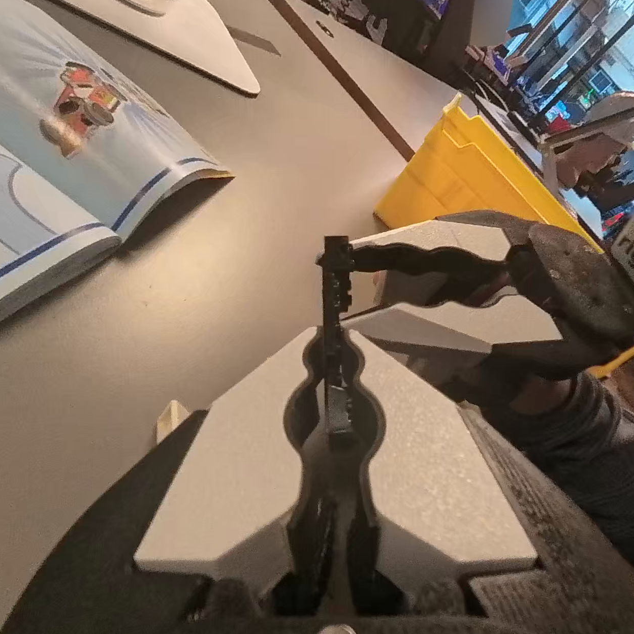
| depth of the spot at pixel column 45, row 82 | 19.5 cm |
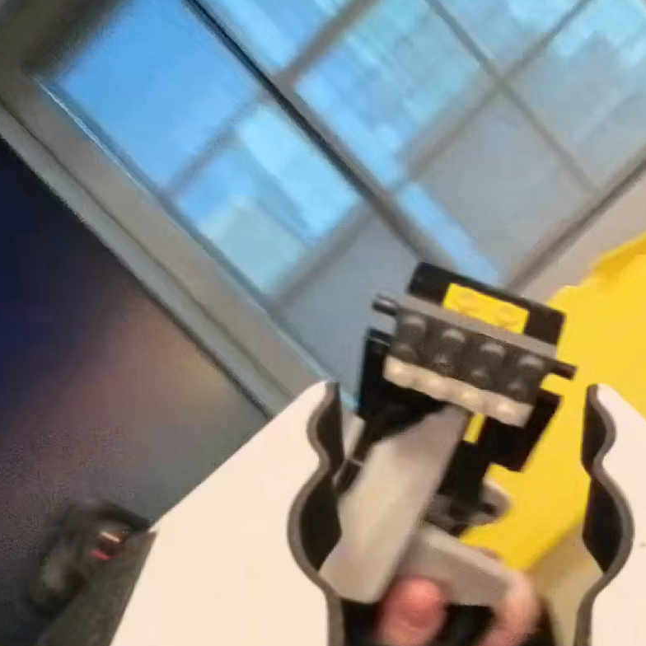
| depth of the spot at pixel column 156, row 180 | 337.2 cm |
